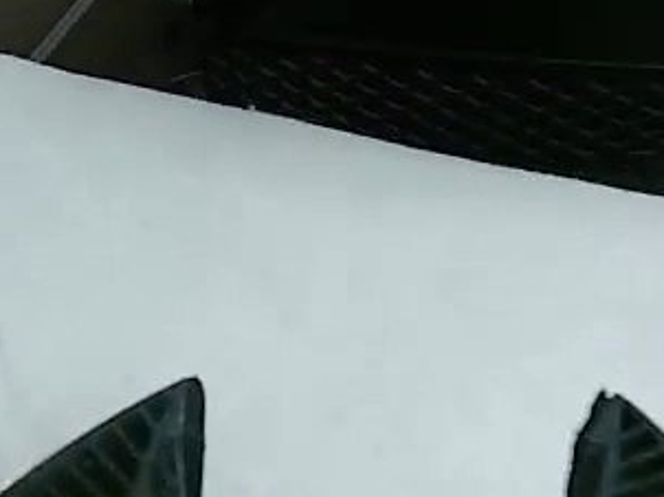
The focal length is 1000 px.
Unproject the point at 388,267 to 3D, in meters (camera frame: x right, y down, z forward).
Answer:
(0.021, 0.007, 0.379)

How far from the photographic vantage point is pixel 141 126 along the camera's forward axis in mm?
425

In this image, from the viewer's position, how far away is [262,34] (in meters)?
0.599

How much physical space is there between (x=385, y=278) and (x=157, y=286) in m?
0.085

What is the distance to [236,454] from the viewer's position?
0.321 metres

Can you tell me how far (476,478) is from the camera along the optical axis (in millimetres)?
322

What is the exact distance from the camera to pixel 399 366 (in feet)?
1.144

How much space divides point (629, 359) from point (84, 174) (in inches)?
8.65

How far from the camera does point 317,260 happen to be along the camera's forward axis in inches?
14.91

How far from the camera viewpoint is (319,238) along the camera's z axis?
38.7 cm

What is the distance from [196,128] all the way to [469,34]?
215mm

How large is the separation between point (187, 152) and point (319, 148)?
2.20 inches

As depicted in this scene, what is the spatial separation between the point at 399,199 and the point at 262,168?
57 mm

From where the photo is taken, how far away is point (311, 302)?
365 mm

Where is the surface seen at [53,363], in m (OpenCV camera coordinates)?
(-0.097, 0.040, 0.340)

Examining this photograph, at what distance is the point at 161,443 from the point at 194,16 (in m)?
0.524

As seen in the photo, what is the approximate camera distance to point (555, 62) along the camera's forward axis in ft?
1.866

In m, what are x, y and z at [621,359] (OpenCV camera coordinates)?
(0.099, 0.038, 0.357)
